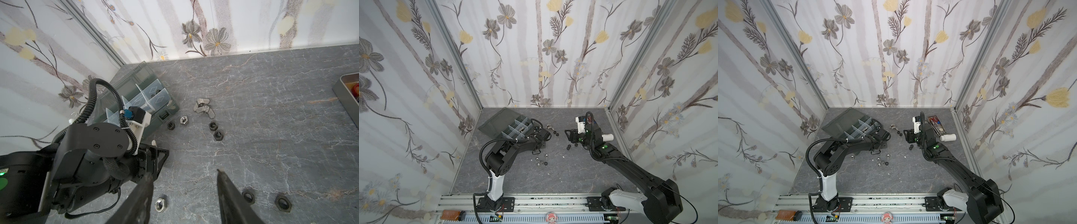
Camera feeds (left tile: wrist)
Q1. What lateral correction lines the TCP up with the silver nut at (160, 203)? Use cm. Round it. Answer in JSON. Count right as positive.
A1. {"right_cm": -5}

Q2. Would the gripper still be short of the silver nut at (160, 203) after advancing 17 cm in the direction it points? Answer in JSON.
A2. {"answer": false}

